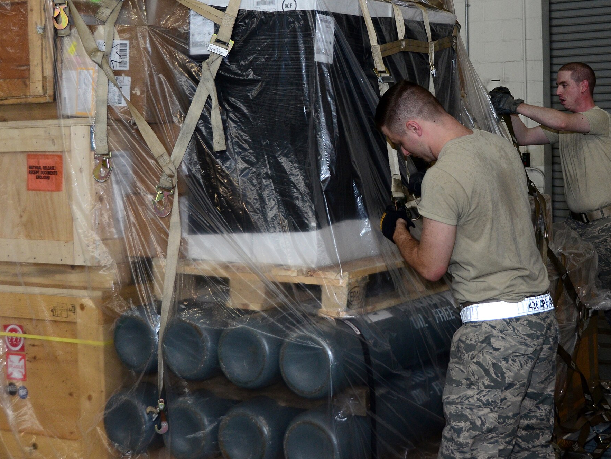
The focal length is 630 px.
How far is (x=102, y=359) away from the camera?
8.13 feet

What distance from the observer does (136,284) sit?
2.51 metres

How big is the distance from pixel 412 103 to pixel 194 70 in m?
0.88

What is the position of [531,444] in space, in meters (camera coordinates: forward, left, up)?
(2.34, -0.85, -0.80)

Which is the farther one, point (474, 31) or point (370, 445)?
point (474, 31)

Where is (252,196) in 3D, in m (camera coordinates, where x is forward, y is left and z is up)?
(2.40, 0.20, 0.12)

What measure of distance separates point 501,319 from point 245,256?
942 mm

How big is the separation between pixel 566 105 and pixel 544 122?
24.9 inches

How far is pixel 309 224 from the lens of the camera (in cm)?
228

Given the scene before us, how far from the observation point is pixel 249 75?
7.75 feet

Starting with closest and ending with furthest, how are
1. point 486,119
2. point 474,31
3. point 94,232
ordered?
point 94,232 < point 486,119 < point 474,31

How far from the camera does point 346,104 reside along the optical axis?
233cm

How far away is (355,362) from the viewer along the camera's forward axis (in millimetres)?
2130

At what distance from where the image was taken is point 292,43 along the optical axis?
2.28 m

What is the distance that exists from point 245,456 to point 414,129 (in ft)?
4.21

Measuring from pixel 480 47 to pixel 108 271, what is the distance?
16.7 feet

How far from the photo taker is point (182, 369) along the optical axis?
2351 mm

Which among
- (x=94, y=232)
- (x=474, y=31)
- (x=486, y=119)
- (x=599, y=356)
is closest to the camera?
(x=94, y=232)

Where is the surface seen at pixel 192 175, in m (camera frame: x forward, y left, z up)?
(2.50, 0.45, 0.21)

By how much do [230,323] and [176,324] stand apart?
0.77ft

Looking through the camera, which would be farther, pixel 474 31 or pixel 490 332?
pixel 474 31

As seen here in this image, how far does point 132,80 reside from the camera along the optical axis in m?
2.50

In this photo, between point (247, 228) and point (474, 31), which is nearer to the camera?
point (247, 228)
